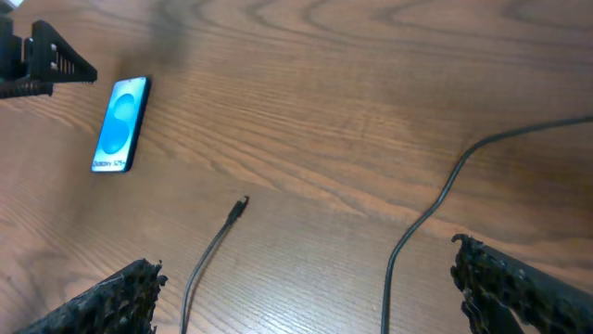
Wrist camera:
A straight line from the charger located at (237, 209) to pixel (303, 272) would be 10 centimeters long.
Pixel (249, 54) is at a depth of 43 centimeters.
The distance between the lens and pixel (133, 160) is 44 centimeters.
